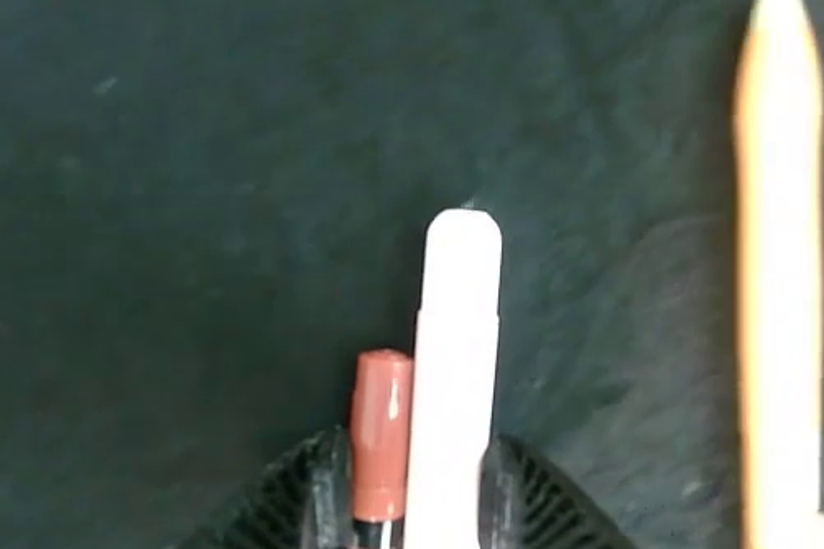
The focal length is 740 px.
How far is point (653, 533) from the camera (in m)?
0.143
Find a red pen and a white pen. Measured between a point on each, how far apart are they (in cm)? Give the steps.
Red pen: pixel (379, 434), depth ≈ 12.2 cm
White pen: pixel (454, 337), depth ≈ 12.5 cm
Gap in the image plane ≈ 2.0 cm
Depth gap = 12.5 - 12.2 = 0.3 cm
Total distance = sqrt(gap in the image plane^2 + depth gap^2) = sqrt(2.0^2 + 0.3^2) = 2.0 cm
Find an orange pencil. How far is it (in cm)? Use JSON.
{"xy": [778, 253], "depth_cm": 12.8}
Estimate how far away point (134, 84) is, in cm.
11.1
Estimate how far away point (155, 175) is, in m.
0.115
